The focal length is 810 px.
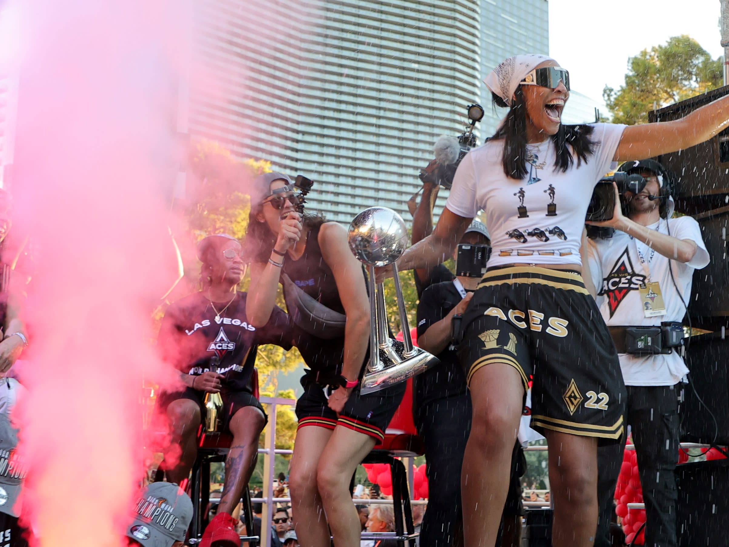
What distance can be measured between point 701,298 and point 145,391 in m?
3.00

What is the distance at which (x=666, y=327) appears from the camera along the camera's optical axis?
3863 millimetres

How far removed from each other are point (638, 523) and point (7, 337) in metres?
3.80

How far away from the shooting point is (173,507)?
3.10 metres

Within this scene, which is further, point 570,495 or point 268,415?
point 268,415

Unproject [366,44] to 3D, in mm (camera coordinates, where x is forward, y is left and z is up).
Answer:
(19070, -38, 5408)

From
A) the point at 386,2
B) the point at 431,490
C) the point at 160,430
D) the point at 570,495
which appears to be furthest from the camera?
the point at 386,2

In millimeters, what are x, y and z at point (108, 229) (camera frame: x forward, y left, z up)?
(3584, 1122, 195)

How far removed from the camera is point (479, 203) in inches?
115

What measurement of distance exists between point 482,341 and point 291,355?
1250cm

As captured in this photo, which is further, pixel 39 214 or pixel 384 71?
pixel 384 71

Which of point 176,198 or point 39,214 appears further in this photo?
point 176,198

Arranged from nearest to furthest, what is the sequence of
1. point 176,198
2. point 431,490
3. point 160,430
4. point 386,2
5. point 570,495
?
point 570,495
point 431,490
point 160,430
point 176,198
point 386,2

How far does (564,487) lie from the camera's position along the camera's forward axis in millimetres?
2533

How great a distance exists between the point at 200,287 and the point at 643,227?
2.97m

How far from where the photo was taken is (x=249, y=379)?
4446 millimetres

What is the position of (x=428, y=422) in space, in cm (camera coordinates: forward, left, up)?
(343, -27, -63)

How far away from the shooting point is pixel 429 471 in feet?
10.9

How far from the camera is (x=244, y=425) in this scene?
13.5 ft

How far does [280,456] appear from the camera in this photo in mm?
18409

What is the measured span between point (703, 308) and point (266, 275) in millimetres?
2397

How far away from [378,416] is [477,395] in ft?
2.40

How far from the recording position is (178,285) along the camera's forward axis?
5.51 meters
